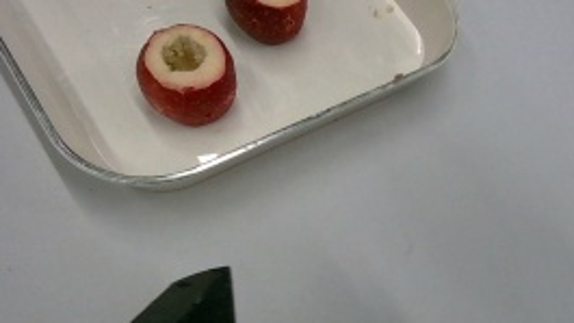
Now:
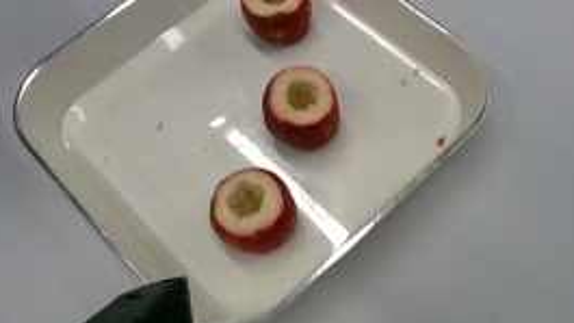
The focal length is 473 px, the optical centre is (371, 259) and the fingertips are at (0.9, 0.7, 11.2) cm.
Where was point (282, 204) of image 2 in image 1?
[223, 71]
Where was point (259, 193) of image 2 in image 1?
[200, 54]
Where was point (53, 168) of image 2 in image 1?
out of view
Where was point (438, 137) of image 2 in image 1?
[395, 73]
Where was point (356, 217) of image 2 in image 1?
[295, 115]
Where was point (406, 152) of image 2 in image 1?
[359, 76]
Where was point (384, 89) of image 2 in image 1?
[355, 13]
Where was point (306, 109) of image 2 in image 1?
out of view
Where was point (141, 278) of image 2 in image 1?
[41, 120]
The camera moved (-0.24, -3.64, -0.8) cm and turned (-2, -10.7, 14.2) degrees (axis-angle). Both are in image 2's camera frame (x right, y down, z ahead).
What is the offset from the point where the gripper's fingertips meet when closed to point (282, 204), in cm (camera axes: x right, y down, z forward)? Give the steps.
Same point in image 1: (223, 71)
Lens distortion: small
Without the rotation = (223, 71) rotated by (2, 10.7, -14.2) degrees = (272, 91)
Shift in y = 91 - 204 = -113 px
Pixels from centre = 91 - 259 = -168 px
Depth = (focal length × move down - pixels from centre × move ahead) / shift = (473 × (-3.64) - (-168) × (-0.8)) / (-113) = (-1721.72 - 134.4) / (-113) = -1856.12 / (-113) = 16.4 cm
Right of the camera = (x - centre x) × depth / focal length = (282 - 371) × 16.4 / 473 = -3.1 cm
Down from the camera = (y - centre y) × depth / focal length = (204 - 259) × 16.4 / 473 = -1.9 cm
Offset = (right, down, depth) - fingertips = (-3.1, -1.9, 16.4) - (0.9, 0.7, 11.2) = (-4.0, -2.6, 5.2) cm
If I closed now, would that point be between the fingertips? no
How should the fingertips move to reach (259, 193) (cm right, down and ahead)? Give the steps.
Same point in image 1: (200, 54)
Lens distortion: small
Without the rotation = (200, 54) rotated by (2, 10.7, -14.2) degrees = (248, 82)
Shift in y = 82 - 193 = -111 px
Pixels from centre = 82 - 259 = -177 px
Depth = (focal length × move down - pixels from centre × move ahead) / shift = (473 × (-3.64) - (-177) × (-0.8)) / (-111) = (-1721.72 - 141.6) / (-111) = -1863.32 / (-111) = 16.8 cm
Right of the camera = (x - centre x) × depth / focal length = (259 - 371) × 16.8 / 473 = -4.0 cm
Down from the camera = (y - centre y) × depth / focal length = (193 - 259) × 16.8 / 473 = -2.3 cm
Offset = (right, down, depth) - fingertips = (-4.0, -2.3, 16.8) - (0.9, 0.7, 11.2) = (-4.9, -3.0, 5.6) cm
If I closed now, would that point be between the fingertips? no
